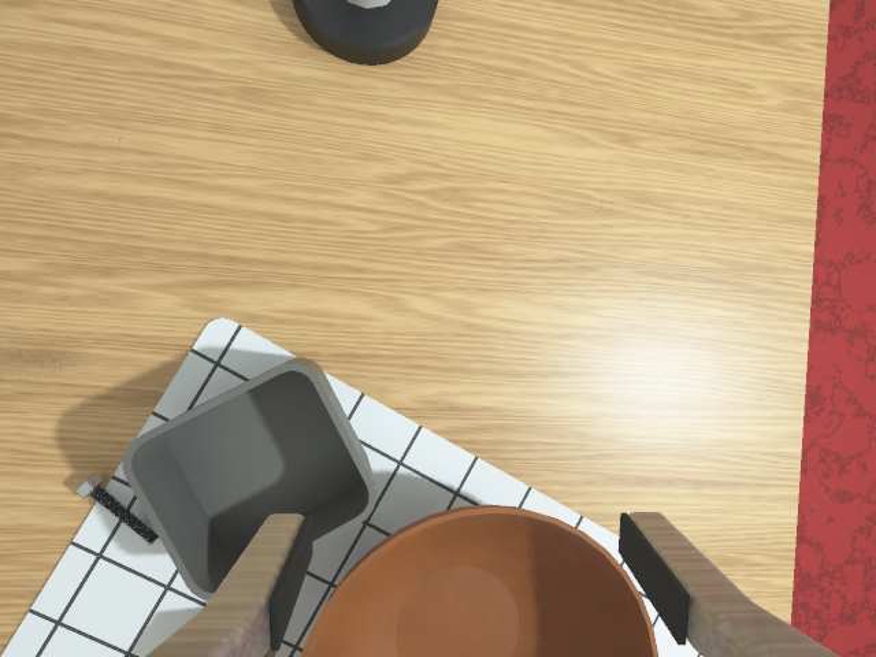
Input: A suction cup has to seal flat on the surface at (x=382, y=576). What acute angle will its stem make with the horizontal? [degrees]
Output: 50°
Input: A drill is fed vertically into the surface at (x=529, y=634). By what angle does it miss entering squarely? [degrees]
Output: 14°
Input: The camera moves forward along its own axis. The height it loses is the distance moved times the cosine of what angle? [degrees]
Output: 10°
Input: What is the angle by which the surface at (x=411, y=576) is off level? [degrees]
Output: 14°
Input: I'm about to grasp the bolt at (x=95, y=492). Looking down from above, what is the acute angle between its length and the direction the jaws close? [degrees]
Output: 43°
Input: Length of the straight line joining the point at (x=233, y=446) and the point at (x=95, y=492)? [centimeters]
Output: 7.5 cm
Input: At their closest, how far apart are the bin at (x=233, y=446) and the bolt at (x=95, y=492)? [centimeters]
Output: 2.2 cm
